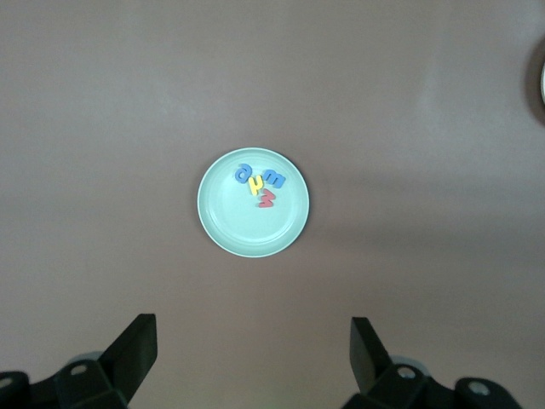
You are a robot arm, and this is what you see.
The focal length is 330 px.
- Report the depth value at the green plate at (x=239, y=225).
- 0.617 m.
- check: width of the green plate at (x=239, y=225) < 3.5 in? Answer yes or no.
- No.
